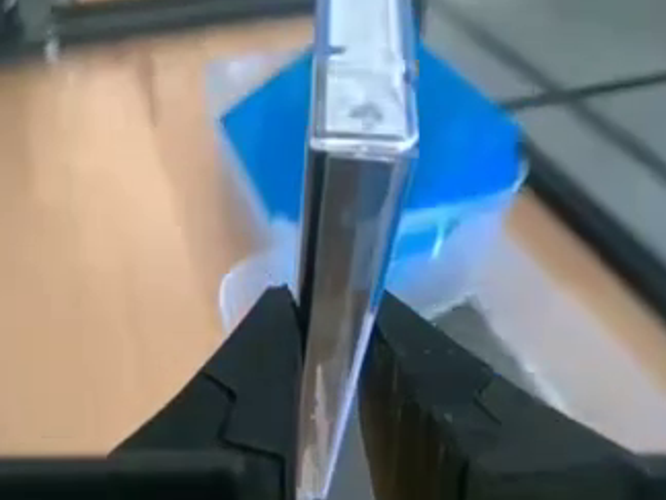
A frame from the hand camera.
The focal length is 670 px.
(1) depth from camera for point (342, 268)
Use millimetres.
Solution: ~79 mm
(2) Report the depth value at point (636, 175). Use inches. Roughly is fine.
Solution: ~85 in
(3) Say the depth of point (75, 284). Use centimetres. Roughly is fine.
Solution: ~40 cm
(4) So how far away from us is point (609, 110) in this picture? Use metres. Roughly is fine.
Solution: ~2.44 m
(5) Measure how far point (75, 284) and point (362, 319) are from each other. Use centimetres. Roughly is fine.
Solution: ~35 cm
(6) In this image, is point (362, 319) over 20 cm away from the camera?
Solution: no
